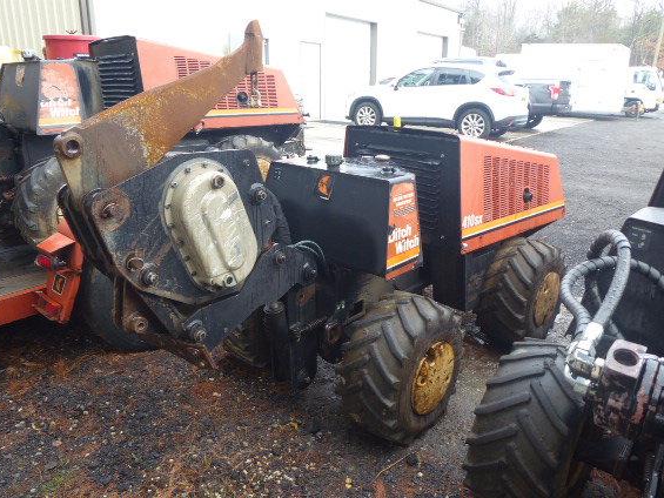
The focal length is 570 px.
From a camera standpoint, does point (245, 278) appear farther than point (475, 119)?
No

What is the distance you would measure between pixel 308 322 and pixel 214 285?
94 cm

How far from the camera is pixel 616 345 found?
173cm

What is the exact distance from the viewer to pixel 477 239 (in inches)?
138

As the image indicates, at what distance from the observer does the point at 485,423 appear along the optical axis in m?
2.24

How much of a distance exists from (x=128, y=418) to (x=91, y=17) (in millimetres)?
10421

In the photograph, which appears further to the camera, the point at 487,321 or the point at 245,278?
the point at 487,321

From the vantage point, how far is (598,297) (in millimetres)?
2631

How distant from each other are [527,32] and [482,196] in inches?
2732

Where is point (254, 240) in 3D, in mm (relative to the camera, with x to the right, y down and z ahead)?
(-334, -38, 2449)

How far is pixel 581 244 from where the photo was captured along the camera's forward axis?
6.62 metres

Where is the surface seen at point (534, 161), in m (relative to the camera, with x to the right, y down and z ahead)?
(1.45, -0.63, 4.04)

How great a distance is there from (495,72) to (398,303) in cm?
1319

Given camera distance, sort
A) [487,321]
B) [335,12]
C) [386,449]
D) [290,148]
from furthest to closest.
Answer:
[335,12], [290,148], [487,321], [386,449]

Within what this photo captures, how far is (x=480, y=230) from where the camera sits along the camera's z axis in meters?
3.53

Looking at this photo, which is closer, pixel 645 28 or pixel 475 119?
pixel 475 119

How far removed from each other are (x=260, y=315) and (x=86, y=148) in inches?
60.4

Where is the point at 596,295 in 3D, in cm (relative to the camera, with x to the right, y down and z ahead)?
(124, 22, 264)

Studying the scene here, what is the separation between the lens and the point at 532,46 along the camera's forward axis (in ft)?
78.7

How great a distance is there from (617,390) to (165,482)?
2128 mm

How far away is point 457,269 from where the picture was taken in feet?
11.7

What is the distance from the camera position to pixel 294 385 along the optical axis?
3.17m

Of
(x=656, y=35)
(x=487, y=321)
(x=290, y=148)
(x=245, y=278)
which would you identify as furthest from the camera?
(x=656, y=35)
